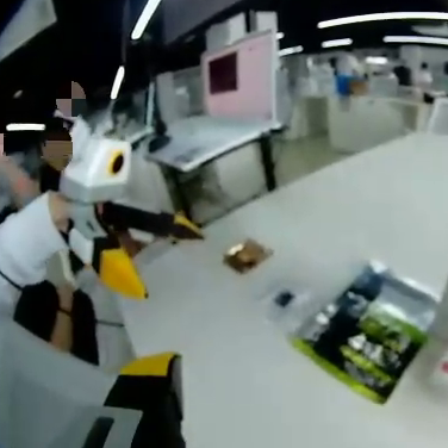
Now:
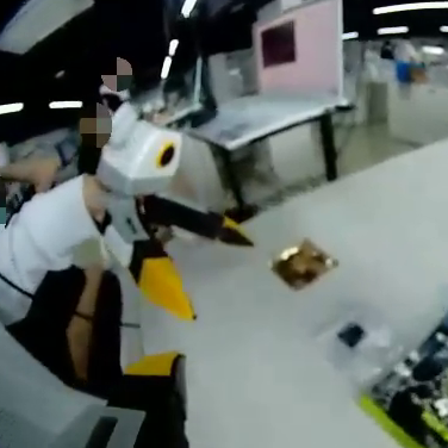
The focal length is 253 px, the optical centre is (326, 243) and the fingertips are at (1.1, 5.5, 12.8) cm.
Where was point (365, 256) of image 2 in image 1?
[294, 245]
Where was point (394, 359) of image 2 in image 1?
[315, 311]
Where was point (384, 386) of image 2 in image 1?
[309, 331]
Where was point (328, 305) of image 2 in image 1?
[266, 282]
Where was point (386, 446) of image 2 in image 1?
[314, 374]
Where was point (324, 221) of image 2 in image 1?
[264, 222]
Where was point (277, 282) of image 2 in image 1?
[225, 271]
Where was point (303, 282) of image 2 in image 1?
[246, 268]
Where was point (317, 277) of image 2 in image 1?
[258, 263]
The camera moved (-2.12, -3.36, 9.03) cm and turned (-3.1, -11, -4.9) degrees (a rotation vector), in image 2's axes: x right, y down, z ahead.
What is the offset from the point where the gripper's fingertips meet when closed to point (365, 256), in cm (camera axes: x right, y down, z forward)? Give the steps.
Same point in image 1: (294, 245)
Lens distortion: small
With the camera's turn undone = (294, 245) rotated by (3.1, 11, 4.9) degrees = (343, 231)
Parallax in y = 231 - 256 = -25 px
Pixels from centre = 231 - 243 = -12 px
Depth = (focal length · move down - pixels from centre · move ahead) / parallax = (253 · (-3.36) - (-12) · 9.03) / (-25) = (-850.08 - (-108.36)) / (-25) = -741.72 / (-25) = 29.7 cm
Right of the camera = (x - centre x) · depth / focal length = (365 - 326) · 29.7 / 253 = 4.6 cm
Down from the camera = (y - centre y) · depth / focal length = (256 - 243) · 29.7 / 253 = 1.5 cm
From the fingertips = (right, down, depth) - fingertips = (4.6, 1.5, 29.7) - (1.1, 5.5, 12.8) = (3.5, -4.0, 16.9) cm
Between the fingers? no
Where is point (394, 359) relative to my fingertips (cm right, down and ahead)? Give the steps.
Same point in image 1: (315, 311)
Lens distortion: too large to triangulate
Depth by eye ≈ 19.4 cm
Right of the camera ≈ 5.8 cm
Down from the camera ≈ 9.8 cm
From the fingertips = (right, down, depth) - fingertips = (5.8, 9.8, 19.4) - (1.1, 5.5, 12.8) = (4.7, 4.3, 6.6) cm
Between the fingers? no
